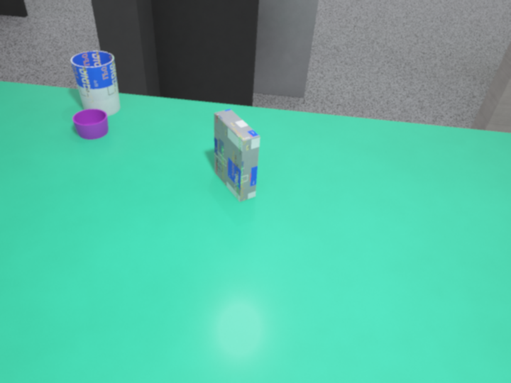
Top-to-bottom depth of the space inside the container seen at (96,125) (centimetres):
1.5
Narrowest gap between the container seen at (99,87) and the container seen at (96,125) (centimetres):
1.3
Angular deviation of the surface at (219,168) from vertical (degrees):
0
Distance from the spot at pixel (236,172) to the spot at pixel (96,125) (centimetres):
16.9
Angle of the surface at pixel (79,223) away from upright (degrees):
90
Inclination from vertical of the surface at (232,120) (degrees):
90
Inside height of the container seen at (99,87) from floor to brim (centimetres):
5.1
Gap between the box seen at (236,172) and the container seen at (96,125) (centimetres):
13.1
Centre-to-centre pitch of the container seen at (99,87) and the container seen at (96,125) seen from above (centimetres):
5.1
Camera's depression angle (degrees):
40
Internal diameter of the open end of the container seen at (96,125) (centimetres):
3.1
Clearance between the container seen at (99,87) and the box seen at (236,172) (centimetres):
15.7
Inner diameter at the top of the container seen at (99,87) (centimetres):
4.2
